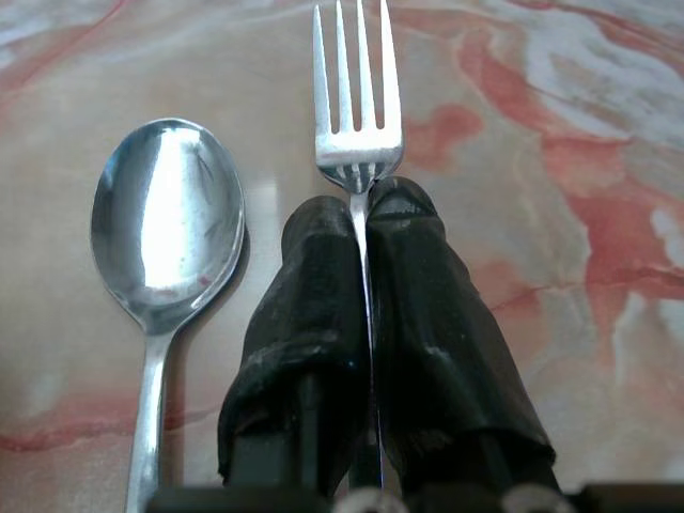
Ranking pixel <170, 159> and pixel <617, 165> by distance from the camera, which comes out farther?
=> Looks like pixel <617, 165>.
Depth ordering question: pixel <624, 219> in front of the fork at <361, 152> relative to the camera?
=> no
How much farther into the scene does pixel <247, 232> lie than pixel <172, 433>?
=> Depth difference is 0.029 metres.
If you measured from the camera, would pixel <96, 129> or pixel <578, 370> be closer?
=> Pixel <578, 370> is nearer.
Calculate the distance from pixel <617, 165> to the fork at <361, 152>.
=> Close to 0.110 metres.
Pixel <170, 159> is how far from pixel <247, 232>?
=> Approximately 0.029 metres.
